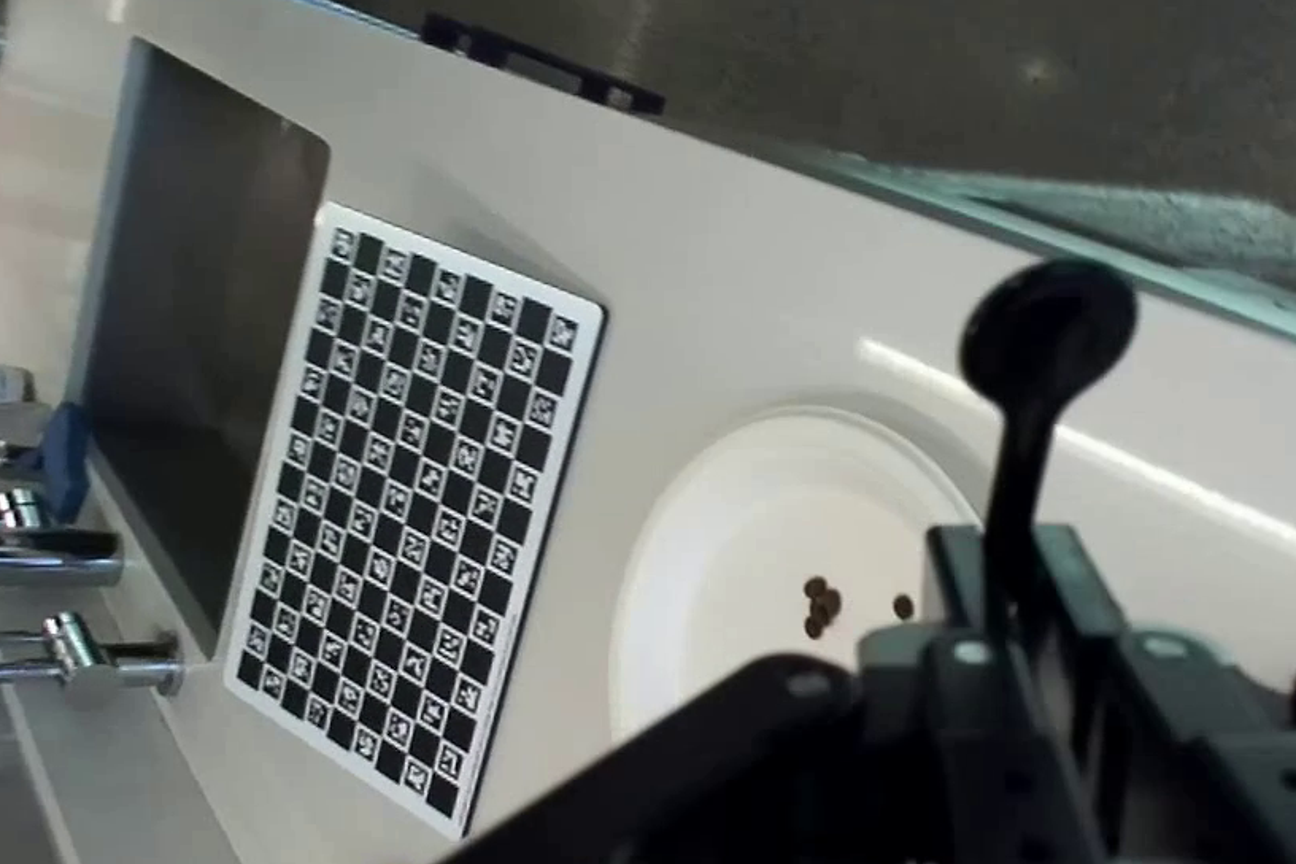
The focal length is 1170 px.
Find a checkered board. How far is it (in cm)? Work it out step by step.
Position in the image: (440, 347)
Endpoints: (330, 756), (465, 255)
Span in the image = √((465 - 330)² + (756 - 255)²) = 519 px
Actual span ≈ 29.6 cm
Depth = focal length · actual span / span in the image = 1170 · 29.6 / 519 = 66.7 cm
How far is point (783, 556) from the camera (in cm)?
46.4
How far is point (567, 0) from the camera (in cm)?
231.9
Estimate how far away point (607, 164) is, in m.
0.577
